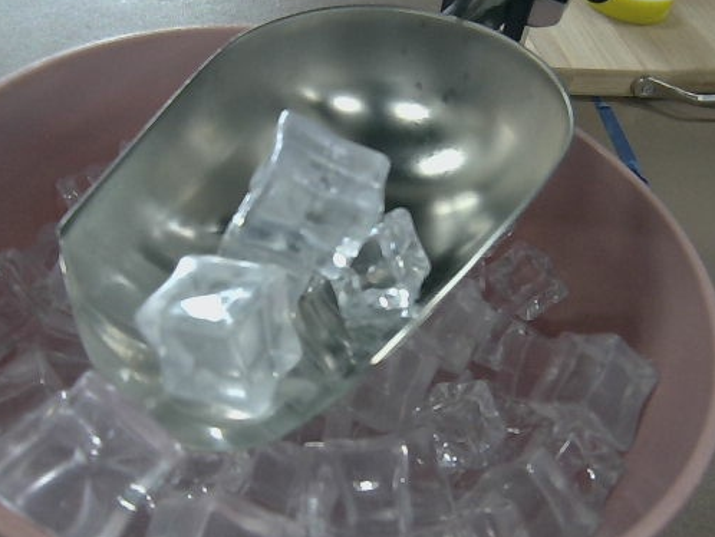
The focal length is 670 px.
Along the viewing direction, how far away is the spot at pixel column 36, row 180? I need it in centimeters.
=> 19.6 centimeters
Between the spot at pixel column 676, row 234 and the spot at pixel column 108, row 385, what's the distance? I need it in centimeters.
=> 16.6 centimeters
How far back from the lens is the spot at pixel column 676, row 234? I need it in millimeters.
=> 203 millimeters
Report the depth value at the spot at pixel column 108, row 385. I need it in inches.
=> 6.1 inches
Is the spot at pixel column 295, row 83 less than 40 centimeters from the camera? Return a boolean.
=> true
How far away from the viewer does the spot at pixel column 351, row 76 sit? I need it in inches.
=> 8.2 inches
